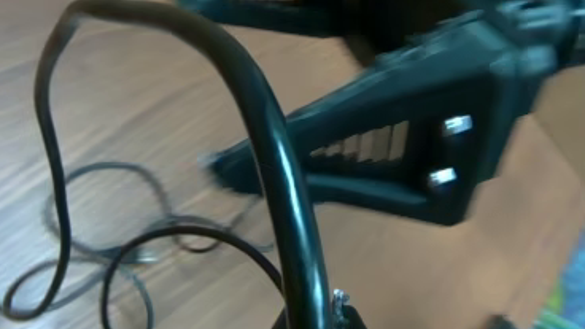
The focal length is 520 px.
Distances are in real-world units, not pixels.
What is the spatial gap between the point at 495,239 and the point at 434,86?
714 mm

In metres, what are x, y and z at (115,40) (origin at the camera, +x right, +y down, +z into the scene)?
(-0.206, -0.145, 0.611)

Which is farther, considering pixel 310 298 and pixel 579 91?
pixel 579 91

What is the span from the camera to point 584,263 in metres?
1.051

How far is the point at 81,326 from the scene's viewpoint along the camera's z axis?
48.2cm

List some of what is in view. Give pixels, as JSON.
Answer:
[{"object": "cable", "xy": [277, 159]}]

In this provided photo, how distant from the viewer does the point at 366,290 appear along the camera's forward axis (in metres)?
0.635

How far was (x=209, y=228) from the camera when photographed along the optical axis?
0.572m

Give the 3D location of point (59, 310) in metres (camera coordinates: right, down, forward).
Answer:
(-0.207, 0.130, 0.478)

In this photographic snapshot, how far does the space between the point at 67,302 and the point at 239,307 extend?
165 millimetres

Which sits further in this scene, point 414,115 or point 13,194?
point 13,194

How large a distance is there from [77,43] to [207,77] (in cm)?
15.1

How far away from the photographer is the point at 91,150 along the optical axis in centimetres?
54.8

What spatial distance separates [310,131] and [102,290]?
0.424 m

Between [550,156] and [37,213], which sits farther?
[550,156]

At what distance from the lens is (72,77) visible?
56.9 cm

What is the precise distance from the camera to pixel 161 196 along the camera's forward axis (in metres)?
0.563

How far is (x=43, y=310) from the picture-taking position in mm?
472
